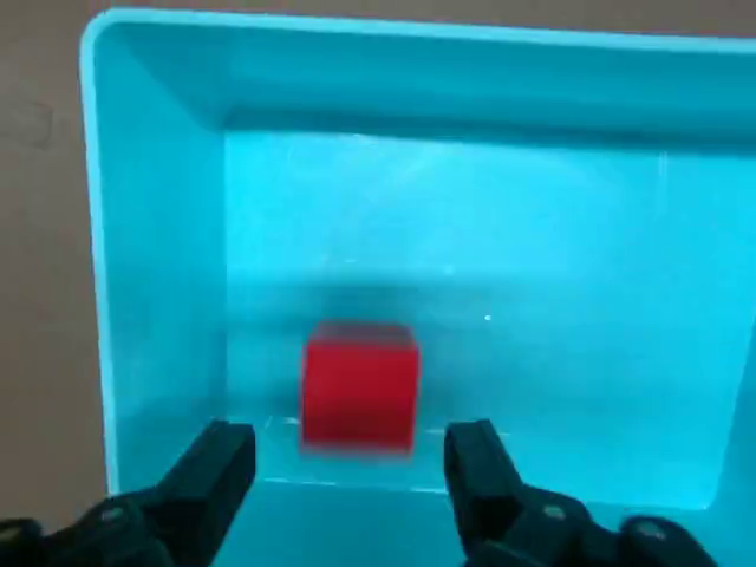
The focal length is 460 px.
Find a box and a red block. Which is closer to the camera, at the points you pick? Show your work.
Box: at (154, 212), depth: about 18.7 cm
Red block: at (360, 388), depth: about 21.5 cm
Compare the depths: 18.7 < 21.5
Closer to the camera: box
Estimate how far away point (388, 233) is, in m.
0.25
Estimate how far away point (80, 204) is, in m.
0.25
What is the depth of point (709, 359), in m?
0.26
